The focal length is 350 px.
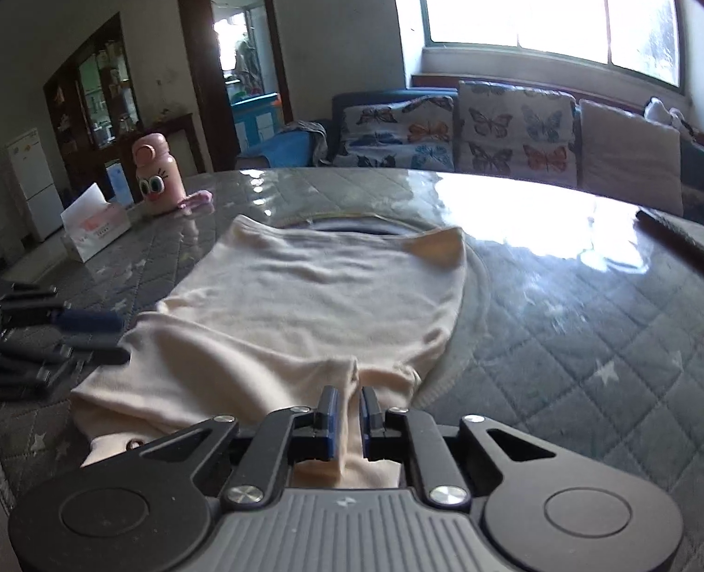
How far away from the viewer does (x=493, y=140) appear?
147.5cm

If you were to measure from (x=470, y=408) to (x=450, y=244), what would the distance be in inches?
7.10

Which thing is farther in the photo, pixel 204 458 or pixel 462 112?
pixel 462 112

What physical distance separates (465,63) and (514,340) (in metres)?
2.494

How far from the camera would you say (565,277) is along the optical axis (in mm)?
289

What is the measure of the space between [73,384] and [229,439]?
29.2 centimetres

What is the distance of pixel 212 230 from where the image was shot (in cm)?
46.6

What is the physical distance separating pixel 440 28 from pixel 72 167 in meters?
4.556

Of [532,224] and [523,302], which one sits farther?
[532,224]

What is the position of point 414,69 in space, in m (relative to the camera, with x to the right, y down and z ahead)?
(0.402, -1.404, 1.897)

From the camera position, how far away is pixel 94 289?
383 mm

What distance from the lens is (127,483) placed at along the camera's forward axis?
1.83 inches

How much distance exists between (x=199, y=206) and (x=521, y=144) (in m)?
1.475

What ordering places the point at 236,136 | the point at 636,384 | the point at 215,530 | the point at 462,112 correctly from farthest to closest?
the point at 236,136 > the point at 462,112 > the point at 636,384 > the point at 215,530

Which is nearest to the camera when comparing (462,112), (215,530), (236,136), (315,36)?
(215,530)

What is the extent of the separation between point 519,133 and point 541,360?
5.159 feet

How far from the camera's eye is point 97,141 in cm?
329.3

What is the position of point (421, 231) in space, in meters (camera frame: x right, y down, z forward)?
(0.080, -0.063, 0.387)

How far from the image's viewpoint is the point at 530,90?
1309mm

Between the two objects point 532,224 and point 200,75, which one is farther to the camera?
point 200,75

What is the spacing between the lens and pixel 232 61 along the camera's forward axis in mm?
3273

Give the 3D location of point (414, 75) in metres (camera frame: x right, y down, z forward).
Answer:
(0.391, -1.335, 1.863)

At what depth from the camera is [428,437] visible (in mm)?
75
